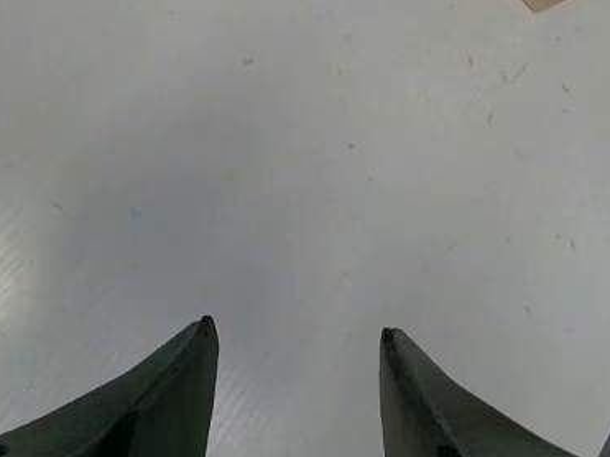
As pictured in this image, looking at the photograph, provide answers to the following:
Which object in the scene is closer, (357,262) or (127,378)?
(127,378)

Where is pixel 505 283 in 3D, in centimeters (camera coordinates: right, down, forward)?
(13.2, 3.6, 41.8)

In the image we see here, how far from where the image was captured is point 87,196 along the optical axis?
1.073 feet

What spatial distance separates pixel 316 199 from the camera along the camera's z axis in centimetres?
37.2

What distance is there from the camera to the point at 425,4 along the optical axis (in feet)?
1.33

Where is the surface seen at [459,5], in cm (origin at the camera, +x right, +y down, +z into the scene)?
(9.9, -14.2, 41.5)

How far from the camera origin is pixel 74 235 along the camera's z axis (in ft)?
1.06

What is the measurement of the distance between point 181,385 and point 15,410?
0.784 ft

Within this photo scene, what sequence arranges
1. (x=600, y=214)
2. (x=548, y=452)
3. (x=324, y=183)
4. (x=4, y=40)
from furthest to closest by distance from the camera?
(x=600, y=214)
(x=324, y=183)
(x=4, y=40)
(x=548, y=452)

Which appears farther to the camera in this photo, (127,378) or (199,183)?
(199,183)

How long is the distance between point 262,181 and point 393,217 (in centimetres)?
8.5

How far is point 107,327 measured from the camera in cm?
32.7

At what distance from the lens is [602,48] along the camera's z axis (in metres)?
0.46

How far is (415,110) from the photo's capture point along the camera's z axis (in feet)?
1.31

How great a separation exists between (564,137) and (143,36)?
0.932ft

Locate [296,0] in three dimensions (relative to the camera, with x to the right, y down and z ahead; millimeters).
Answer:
(-4, -130, 374)

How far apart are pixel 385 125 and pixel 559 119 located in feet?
0.45

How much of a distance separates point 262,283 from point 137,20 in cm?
15.3

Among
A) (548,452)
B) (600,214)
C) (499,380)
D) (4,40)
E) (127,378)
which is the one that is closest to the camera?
(548,452)

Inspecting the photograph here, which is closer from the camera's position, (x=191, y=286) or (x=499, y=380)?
(x=191, y=286)

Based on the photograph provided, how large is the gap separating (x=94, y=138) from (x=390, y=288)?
0.612 feet

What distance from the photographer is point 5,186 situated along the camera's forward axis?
314mm

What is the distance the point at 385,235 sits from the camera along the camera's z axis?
15.26 inches
